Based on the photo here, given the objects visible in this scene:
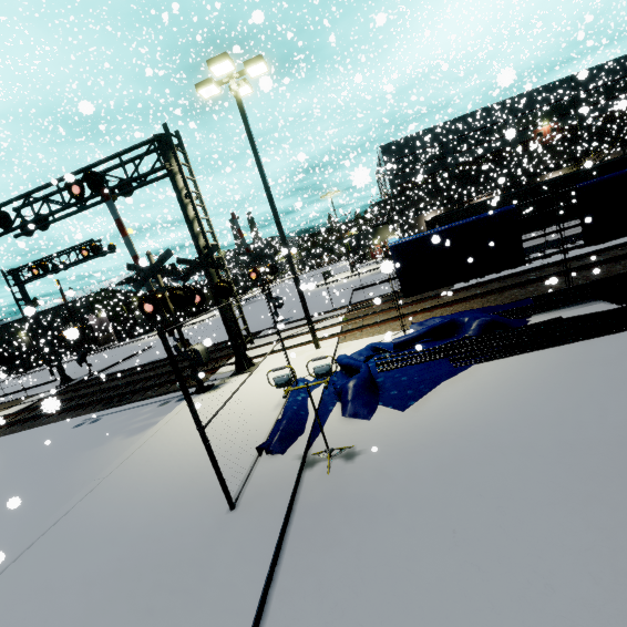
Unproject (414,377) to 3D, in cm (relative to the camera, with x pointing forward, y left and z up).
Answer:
(852, -245, -157)

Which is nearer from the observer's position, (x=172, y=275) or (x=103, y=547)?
(x=103, y=547)

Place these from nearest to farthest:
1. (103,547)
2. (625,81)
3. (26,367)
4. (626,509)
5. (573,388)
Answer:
1. (626,509)
2. (103,547)
3. (573,388)
4. (625,81)
5. (26,367)

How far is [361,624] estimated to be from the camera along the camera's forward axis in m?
3.32

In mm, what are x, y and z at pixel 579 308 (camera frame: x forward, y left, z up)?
(9801, -7349, 109)

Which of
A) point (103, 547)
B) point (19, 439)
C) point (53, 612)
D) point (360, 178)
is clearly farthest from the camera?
point (19, 439)

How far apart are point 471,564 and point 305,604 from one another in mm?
1822

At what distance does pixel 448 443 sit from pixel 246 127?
1165cm

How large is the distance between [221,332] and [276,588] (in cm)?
2680

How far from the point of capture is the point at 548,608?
9.76ft

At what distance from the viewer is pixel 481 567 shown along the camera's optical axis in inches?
138

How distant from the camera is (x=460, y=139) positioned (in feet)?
160

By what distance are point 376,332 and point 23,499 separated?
38.5 ft

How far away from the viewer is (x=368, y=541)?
4252 millimetres

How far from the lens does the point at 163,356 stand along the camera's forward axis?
87.8 ft

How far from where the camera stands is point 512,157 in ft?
148

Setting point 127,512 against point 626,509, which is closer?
point 626,509

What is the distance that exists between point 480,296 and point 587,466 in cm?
985

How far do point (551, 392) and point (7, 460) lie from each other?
17285 millimetres

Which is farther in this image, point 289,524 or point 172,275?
point 172,275

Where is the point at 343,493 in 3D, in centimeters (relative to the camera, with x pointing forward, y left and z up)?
(525, -46, -275)

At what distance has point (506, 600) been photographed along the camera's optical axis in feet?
10.3

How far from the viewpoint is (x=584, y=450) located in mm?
4661
